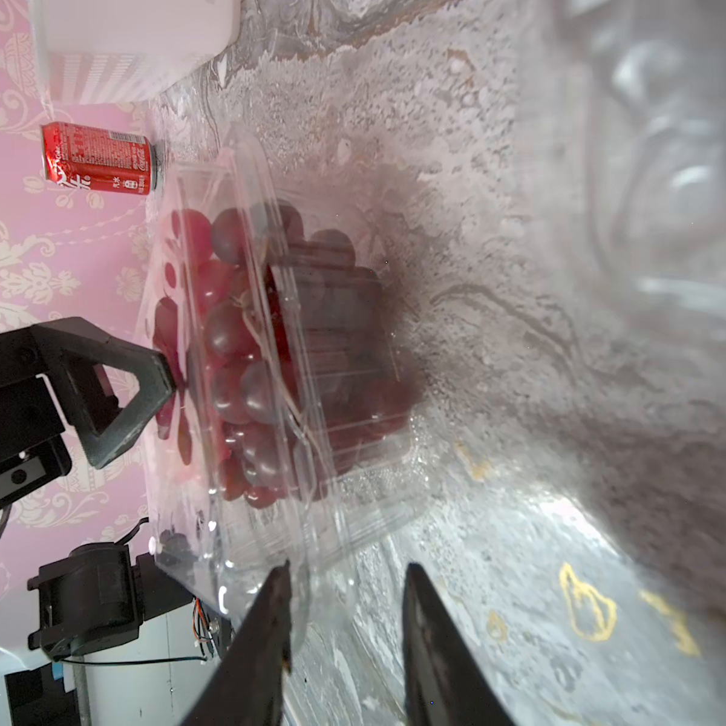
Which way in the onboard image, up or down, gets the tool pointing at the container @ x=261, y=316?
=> up
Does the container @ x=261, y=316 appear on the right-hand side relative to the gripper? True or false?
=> false
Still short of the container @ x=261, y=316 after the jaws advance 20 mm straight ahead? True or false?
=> true
